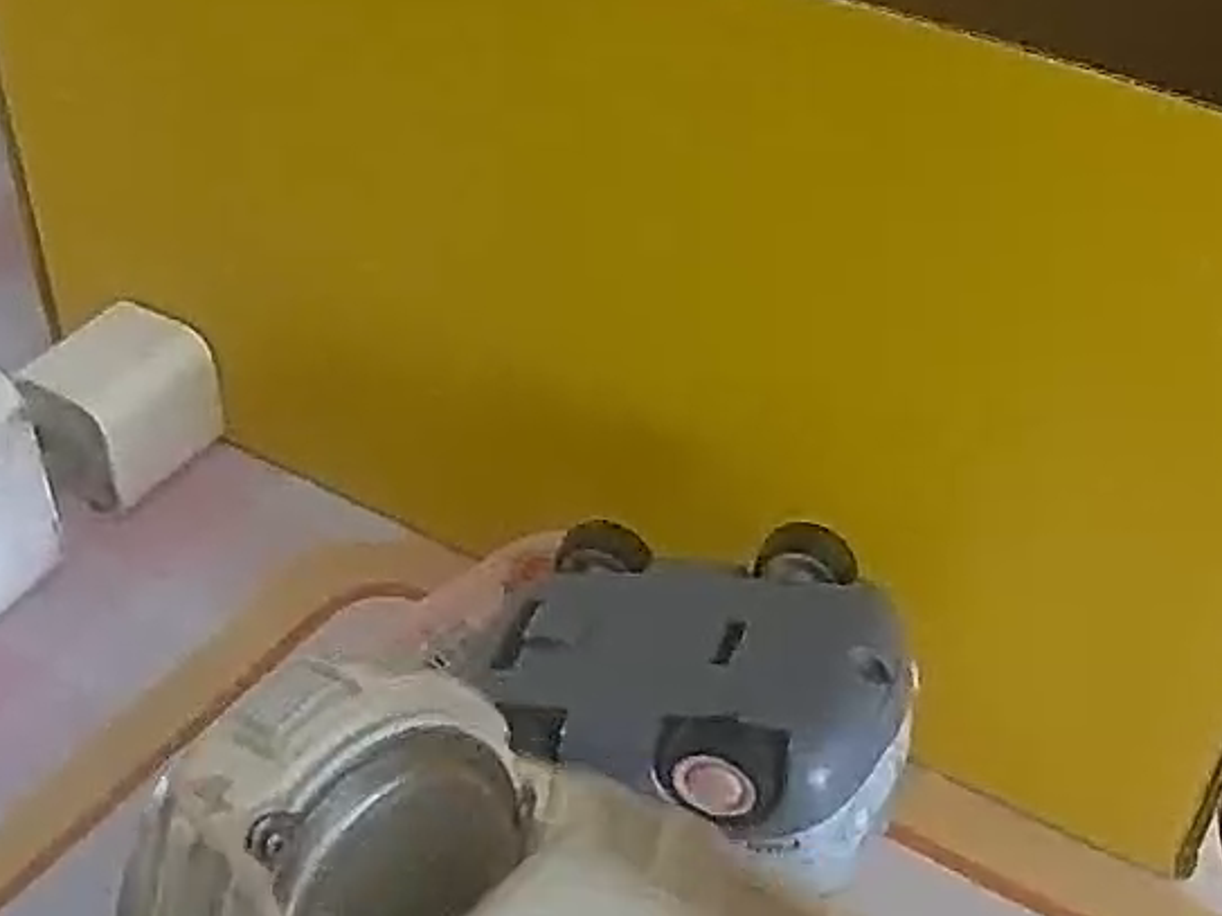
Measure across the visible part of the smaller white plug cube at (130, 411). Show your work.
Physical span: about 3.3 cm
Edge pixels: (68, 334), (177, 471)
Apparent span = sqrt((177 - 68)^2 + (471 - 334)^2) = 175 px
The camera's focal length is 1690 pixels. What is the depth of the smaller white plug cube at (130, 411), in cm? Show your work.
Distance from the camera = focal length * physical span / apparent span = 1690 * 3.3 / 175 = 31.9 cm
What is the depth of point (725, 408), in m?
0.233
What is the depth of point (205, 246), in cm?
28.7
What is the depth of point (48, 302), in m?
0.332
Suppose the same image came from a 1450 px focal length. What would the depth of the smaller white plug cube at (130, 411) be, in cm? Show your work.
Distance from the camera = focal length * physical span / apparent span = 1450 * 3.3 / 175 = 27.3 cm
